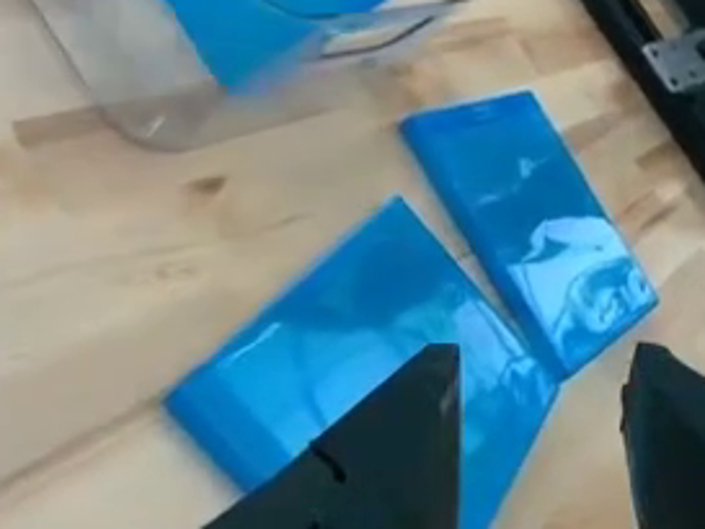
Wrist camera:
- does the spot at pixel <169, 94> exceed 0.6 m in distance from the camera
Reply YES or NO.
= NO
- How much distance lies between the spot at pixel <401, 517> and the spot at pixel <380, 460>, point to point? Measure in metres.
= 0.010
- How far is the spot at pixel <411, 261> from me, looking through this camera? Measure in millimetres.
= 437
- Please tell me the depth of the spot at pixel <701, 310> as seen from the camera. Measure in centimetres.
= 62.7
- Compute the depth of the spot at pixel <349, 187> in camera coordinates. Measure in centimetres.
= 43.7
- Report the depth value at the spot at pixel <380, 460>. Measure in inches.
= 2.9
